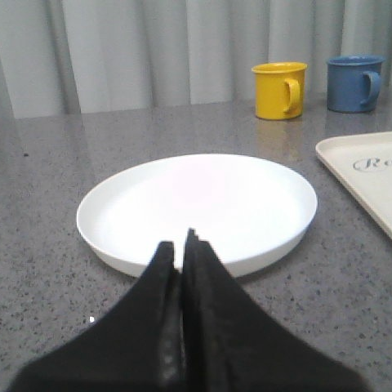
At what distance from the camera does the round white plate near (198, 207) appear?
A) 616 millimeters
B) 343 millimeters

B)

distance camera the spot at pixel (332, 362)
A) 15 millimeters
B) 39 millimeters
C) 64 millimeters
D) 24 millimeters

C)

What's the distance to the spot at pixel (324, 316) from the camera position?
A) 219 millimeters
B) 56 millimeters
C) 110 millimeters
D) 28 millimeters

A)

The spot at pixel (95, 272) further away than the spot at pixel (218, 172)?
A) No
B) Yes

A)

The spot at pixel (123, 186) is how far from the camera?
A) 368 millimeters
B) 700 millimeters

A)

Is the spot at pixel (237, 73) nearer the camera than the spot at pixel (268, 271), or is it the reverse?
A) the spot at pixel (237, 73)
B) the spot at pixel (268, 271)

B)

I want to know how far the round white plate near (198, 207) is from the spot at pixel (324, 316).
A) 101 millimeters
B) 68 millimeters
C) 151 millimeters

C)

